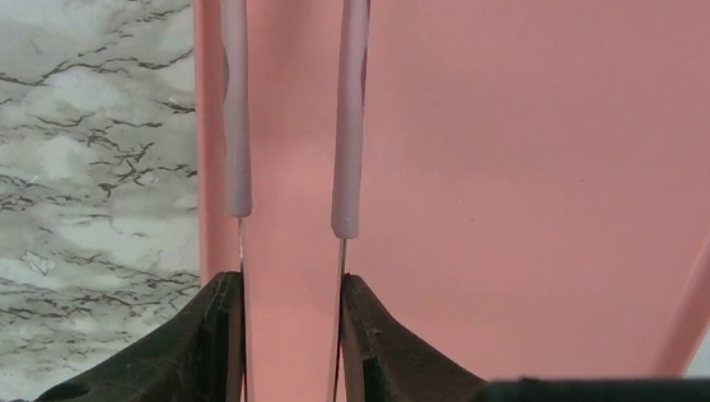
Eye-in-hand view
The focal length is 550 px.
the point at [430, 395] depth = 7.1 centimetres
deeper object, the point at [570, 342] vs the point at [195, 211] = the point at [570, 342]
the point at [271, 120] / the point at [594, 238] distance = 14.2 centimetres
camera-to-point at [594, 238] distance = 23.5 centimetres
the point at [271, 120] z distance from camera = 18.7 centimetres
